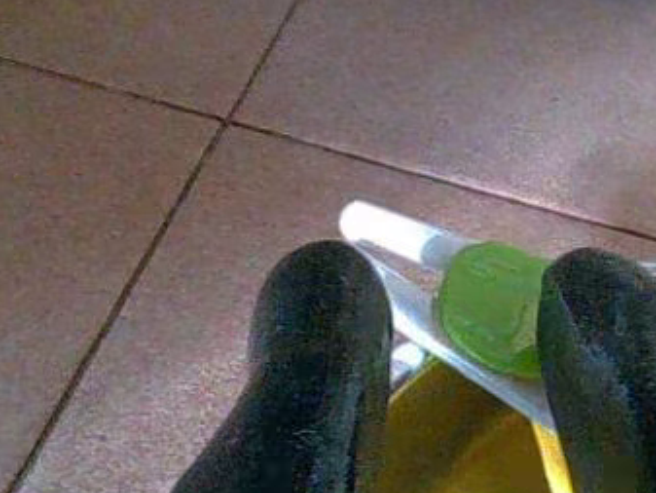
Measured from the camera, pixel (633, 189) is 206 millimetres away.
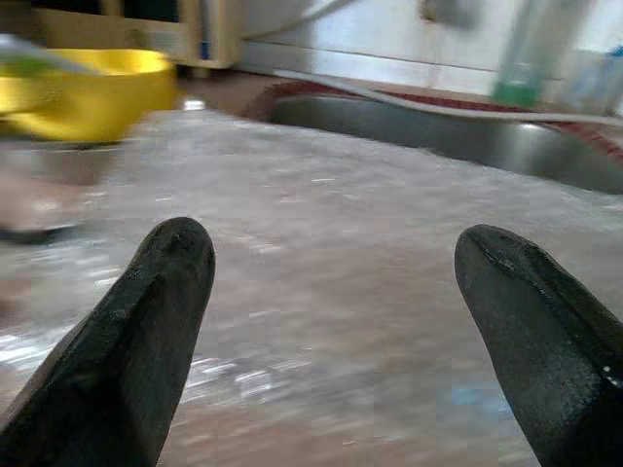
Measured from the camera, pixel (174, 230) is 94 millimetres away.
